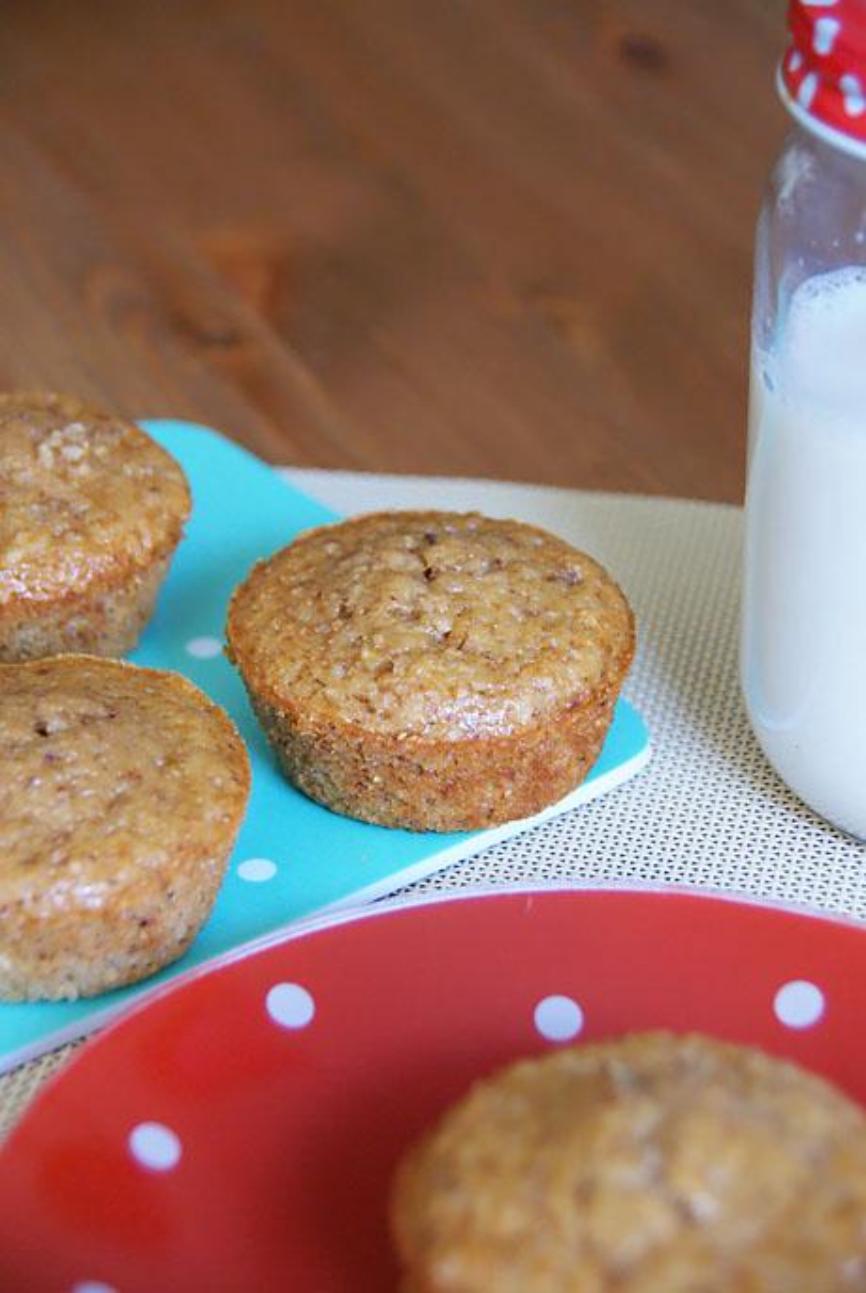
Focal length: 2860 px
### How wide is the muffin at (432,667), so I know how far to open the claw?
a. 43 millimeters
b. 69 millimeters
b

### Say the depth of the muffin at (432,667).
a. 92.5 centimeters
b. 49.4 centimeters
b

